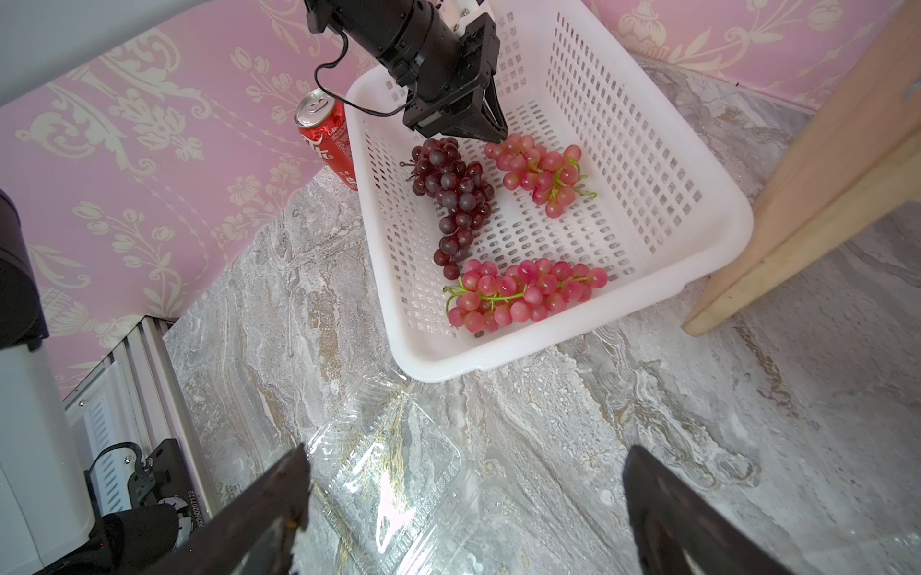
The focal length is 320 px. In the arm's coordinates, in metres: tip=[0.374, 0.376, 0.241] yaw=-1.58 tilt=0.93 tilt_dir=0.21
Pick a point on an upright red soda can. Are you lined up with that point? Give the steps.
Upright red soda can: pixel (327, 135)
Going straight down, the gripper lands at: (530, 452)
Error right in the image ~ -0.196 m
Error up in the image ~ 0.303 m
Image right, in the arm's axes = (cos(yaw), sin(yaw)) = (cos(-1.58), sin(-1.58)) = (-0.009, -1.000)
Image up, in the arm's axes = (-sin(yaw), cos(yaw)) = (1.000, -0.009)
Move = error right * image right + error up * image up = -0.196 * (-0.009, -1.000) + 0.303 * (1.000, -0.009) = (0.305, 0.193) m
New position = tip + move = (0.374, 0.376) + (0.305, 0.193) = (0.679, 0.569) m
Distance to move = sqrt(0.305**2 + 0.193**2) = 0.361 m
Lined up (within 0.02 m)? 0.361 >= 0.02, so no
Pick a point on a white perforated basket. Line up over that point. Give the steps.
White perforated basket: pixel (623, 129)
Going straight down, the gripper lands at: (530, 452)
Error right in the image ~ 0.111 m
Error up in the image ~ 0.250 m
Image right, in the arm's axes = (cos(yaw), sin(yaw)) = (cos(-1.58), sin(-1.58)) = (-0.009, -1.000)
Image up, in the arm's axes = (-sin(yaw), cos(yaw)) = (1.000, -0.009)
Move = error right * image right + error up * image up = 0.111 * (-0.009, -1.000) + 0.250 * (1.000, -0.009) = (0.249, -0.113) m
New position = tip + move = (0.374, 0.376) + (0.249, -0.113) = (0.623, 0.263) m
Distance to move = sqrt(0.249**2 + (-0.113)**2) = 0.273 m
Lined up already (within 0.02 m)? 0.273 >= 0.02, so no
